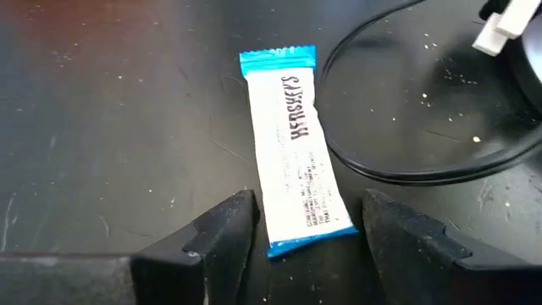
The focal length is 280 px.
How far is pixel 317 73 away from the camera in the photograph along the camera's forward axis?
12.9 centimetres

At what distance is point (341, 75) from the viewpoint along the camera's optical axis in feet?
0.422

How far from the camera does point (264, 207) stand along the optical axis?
0.325ft

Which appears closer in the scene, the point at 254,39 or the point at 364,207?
the point at 364,207

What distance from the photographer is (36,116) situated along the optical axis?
11.9 centimetres

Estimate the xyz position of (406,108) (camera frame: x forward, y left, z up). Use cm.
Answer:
(12.4, -6.1, 2.2)

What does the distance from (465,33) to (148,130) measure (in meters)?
0.162

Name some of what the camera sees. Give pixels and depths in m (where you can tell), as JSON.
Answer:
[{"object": "slim white-and-blue candy bar", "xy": [291, 152], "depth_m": 0.103}, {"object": "black cable", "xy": [400, 178]}]

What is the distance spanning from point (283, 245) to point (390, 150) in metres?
0.062

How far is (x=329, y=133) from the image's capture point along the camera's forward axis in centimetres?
11.9

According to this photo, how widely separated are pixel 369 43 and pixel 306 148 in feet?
0.233

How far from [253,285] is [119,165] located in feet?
0.238

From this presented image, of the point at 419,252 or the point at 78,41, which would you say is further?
the point at 78,41

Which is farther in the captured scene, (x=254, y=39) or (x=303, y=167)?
(x=254, y=39)

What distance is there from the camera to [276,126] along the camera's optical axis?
10.6 cm

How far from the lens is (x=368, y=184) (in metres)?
0.113

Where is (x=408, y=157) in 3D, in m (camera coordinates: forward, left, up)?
(0.117, -0.058, -0.001)

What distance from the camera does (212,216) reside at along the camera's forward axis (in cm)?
8.0
